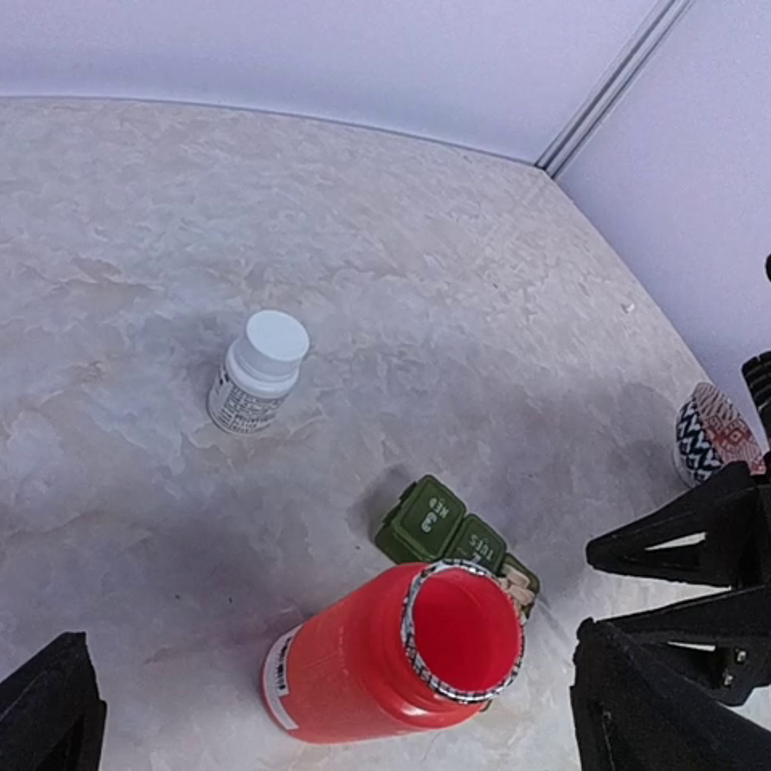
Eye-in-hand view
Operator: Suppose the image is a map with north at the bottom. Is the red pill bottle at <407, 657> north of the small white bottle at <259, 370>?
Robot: Yes.
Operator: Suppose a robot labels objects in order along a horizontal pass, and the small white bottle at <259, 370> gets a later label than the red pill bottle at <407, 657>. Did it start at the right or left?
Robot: Right.
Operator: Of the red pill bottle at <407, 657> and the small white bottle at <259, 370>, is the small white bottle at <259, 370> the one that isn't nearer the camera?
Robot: Yes.
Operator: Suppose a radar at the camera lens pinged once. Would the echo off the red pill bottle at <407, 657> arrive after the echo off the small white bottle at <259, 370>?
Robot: No.
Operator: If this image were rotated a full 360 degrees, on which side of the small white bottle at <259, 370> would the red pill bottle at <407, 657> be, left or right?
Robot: Right.
